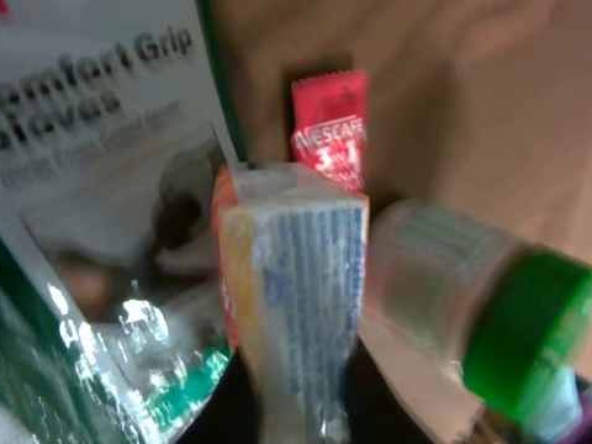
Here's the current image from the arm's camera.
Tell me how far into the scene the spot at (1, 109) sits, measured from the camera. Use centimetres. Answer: The spot at (1, 109) sits about 8.0 centimetres away.
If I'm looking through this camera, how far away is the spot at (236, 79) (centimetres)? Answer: Roughly 11.5 centimetres.
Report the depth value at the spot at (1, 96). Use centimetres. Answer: The depth is 8.0 centimetres.
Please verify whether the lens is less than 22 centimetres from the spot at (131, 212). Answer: yes
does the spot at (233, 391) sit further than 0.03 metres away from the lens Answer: yes
